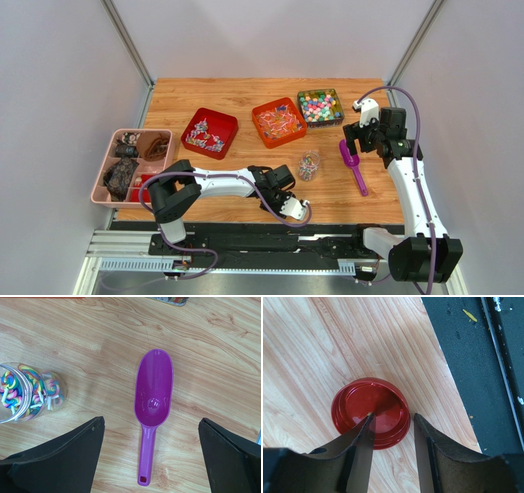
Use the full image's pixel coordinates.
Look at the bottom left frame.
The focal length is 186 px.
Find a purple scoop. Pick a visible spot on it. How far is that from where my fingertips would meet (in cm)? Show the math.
Where the fingertips would meet: at (150, 421), depth ≈ 14.9 cm
Purple scoop: at (154, 388), depth ≈ 30.7 cm
Forward = object depth − fingertip depth = 30.7 − 14.9 = 15.8 cm
Right of the fingertips ≈ 0.7 cm
Down from the fingertips ≈ -3.7 cm
Straight-line distance = √(forward² + right² + down²) = √(15.8² + 0.7² + (-3.7)²) = 16.2 cm
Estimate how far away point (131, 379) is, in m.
0.331
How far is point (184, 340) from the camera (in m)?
0.340
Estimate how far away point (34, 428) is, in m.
0.312
